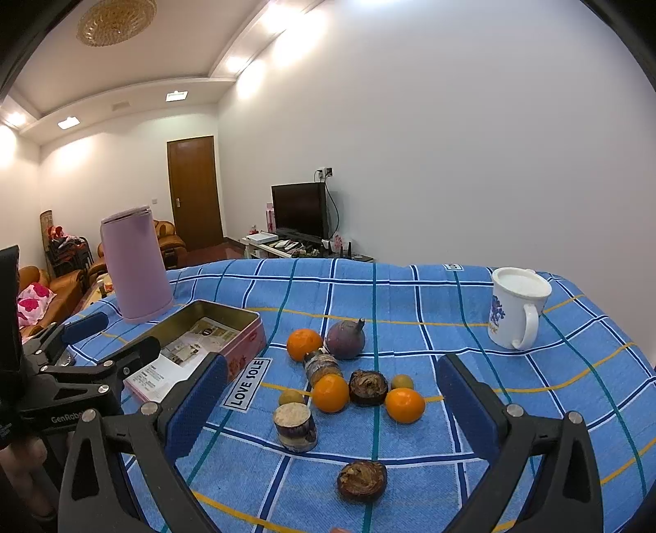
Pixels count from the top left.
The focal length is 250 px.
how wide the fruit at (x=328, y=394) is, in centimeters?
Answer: 3.9 centimeters
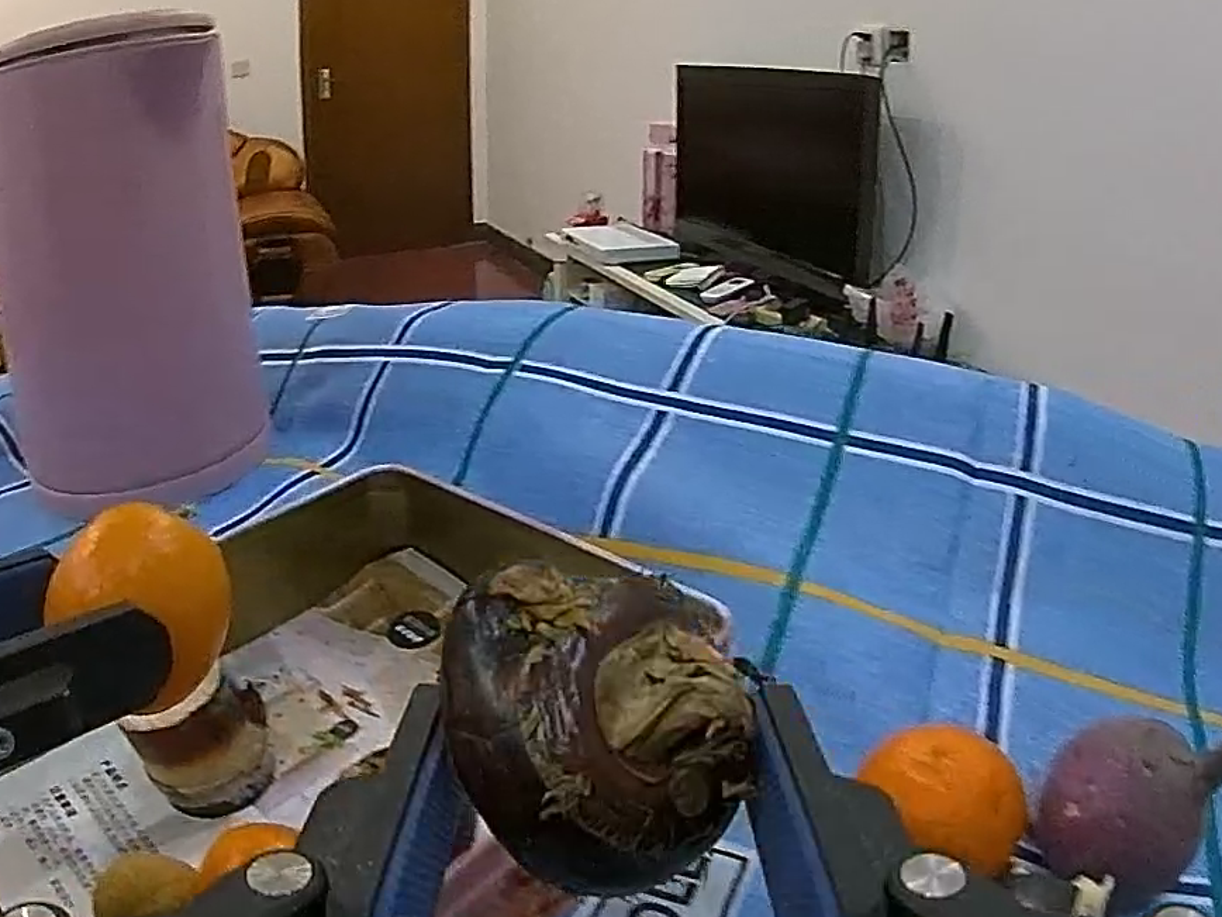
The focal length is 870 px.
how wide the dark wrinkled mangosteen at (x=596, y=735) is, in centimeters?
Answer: 3.8 centimeters
